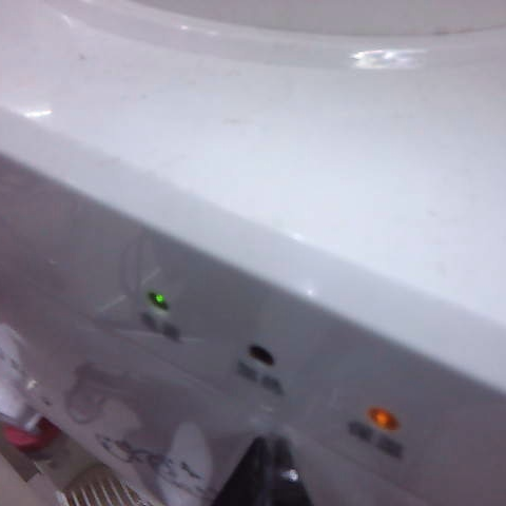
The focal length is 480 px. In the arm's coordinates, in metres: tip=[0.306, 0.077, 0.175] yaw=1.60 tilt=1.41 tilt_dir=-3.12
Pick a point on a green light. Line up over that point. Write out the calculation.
Green light: pixel (157, 300)
Spot straight below the gripper: (266, 438)
Error right in the image ~ -0.023 m
Error up in the image ~ 0.017 m
Image right, in the arm's axes = (cos(yaw), sin(yaw)) = (cos(1.60), sin(1.60)) = (-0.029, 1.000)
Image up, in the arm's axes = (-sin(yaw), cos(yaw)) = (-1.000, -0.029)
Move = error right * image right + error up * image up = -0.023 * (-0.029, 1.000) + 0.017 * (-1.000, -0.029) = (-0.016, -0.023) m
New position = tip + move = (0.306, 0.077) + (-0.016, -0.023) = (0.290, 0.054) m
Distance to move = sqrt((-0.016)**2 + (-0.023)**2) = 0.028 m
Lined up to begin with (within 0.02 m)? 0.028 >= 0.02, so no
